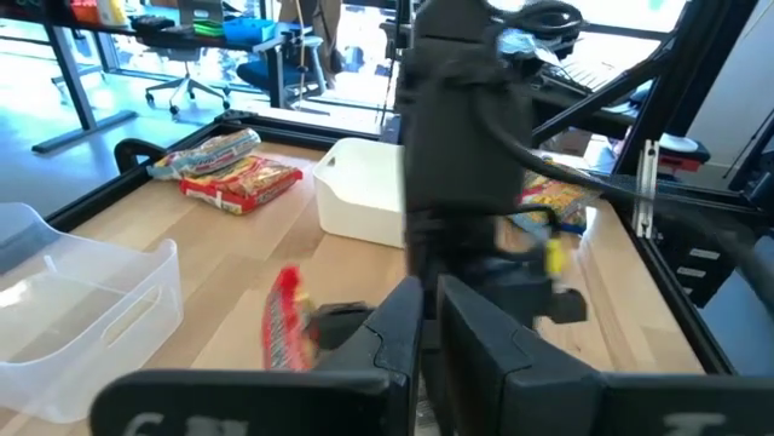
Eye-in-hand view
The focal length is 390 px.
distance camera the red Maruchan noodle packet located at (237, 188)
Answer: About 21in.
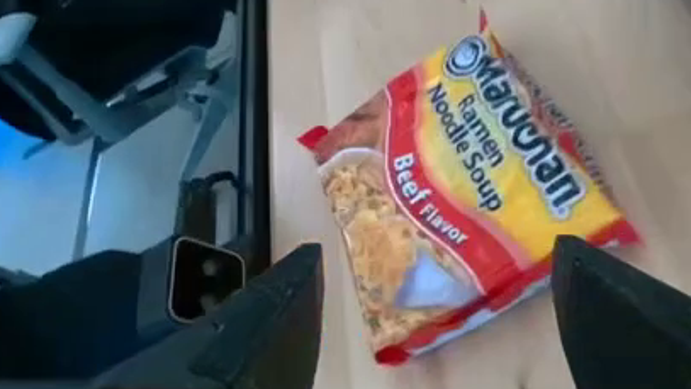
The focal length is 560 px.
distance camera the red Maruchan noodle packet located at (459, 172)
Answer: About 9in.
